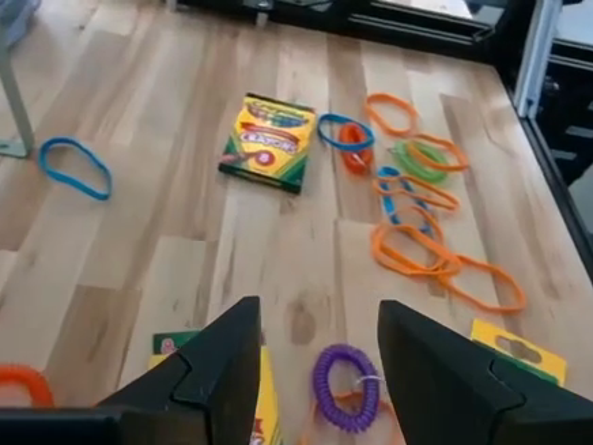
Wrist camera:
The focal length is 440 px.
Question: The gripper tips — how far from the yellow-and-green crayon box at 264,157 (mm)?
Answer: My estimate: 281 mm.

